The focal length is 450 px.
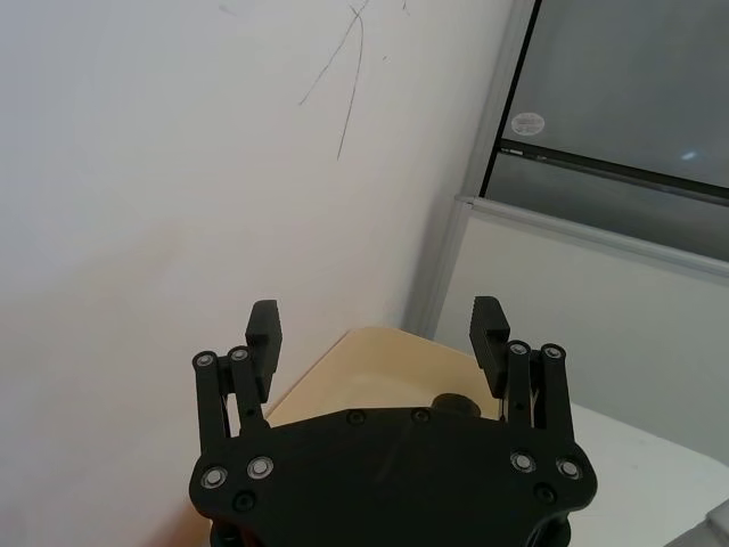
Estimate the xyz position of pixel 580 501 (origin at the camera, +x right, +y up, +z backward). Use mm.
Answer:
(53, -55, -108)

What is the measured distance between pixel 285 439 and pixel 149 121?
0.14 m

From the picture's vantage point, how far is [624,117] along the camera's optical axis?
1.14 metres

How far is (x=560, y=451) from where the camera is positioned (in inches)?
4.72

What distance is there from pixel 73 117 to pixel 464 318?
0.88 metres

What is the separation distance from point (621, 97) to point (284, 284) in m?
1.15

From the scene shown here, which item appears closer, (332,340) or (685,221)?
(332,340)

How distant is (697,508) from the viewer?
0.69 m

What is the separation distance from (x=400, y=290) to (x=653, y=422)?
57.4cm

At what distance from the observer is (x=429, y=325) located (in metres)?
0.99

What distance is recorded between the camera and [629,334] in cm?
86.6

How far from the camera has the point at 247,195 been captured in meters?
0.28

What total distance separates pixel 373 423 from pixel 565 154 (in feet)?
4.13

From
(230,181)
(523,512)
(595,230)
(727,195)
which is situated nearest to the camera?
(523,512)

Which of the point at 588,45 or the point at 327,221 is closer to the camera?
the point at 327,221

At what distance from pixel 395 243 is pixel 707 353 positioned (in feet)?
2.10

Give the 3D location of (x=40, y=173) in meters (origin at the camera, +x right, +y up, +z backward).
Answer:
(-0.110, 0.035, -0.151)

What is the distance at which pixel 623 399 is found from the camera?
893 millimetres

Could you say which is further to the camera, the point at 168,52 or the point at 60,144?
the point at 168,52

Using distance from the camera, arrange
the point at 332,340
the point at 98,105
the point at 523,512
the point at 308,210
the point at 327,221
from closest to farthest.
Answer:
the point at 523,512
the point at 98,105
the point at 308,210
the point at 327,221
the point at 332,340

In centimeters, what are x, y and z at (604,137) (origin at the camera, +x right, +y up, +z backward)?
(63.1, 36.1, -116.6)

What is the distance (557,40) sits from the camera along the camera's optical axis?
113.6 cm

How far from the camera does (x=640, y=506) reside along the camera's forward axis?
65.6 cm
